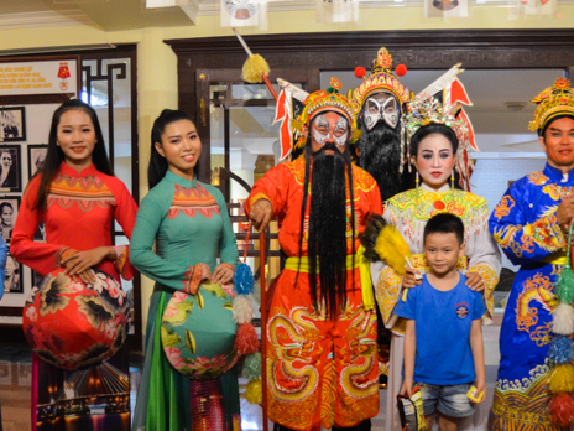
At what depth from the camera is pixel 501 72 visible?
35.2ft

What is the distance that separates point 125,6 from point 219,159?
168 centimetres

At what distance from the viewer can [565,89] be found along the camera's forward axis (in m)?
3.29

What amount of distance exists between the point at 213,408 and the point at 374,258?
1001mm

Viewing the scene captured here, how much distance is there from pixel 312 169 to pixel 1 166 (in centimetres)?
509

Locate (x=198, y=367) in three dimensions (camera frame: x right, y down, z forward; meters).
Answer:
(-0.37, 0.65, 2.91)

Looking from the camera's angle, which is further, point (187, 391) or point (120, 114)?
point (120, 114)

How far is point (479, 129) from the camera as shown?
15.3 meters

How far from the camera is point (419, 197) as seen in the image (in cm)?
329

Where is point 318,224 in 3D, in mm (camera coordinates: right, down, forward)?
(147, 46, 3148)

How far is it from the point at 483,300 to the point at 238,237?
443 cm

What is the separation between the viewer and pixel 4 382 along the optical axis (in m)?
6.01

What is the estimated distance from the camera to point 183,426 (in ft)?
9.95

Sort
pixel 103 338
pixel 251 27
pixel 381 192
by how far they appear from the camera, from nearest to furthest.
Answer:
pixel 103 338
pixel 381 192
pixel 251 27

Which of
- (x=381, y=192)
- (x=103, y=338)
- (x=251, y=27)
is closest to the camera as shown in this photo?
(x=103, y=338)

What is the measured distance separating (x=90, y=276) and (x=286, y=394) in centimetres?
102

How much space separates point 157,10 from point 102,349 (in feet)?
14.7

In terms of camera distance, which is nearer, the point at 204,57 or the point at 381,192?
the point at 381,192

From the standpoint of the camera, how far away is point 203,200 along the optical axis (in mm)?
3028

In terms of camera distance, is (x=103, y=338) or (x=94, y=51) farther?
(x=94, y=51)

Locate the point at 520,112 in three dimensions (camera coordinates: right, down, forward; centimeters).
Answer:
(496, -218, 1453)

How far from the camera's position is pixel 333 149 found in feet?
10.6

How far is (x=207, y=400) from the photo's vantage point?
3.02 m
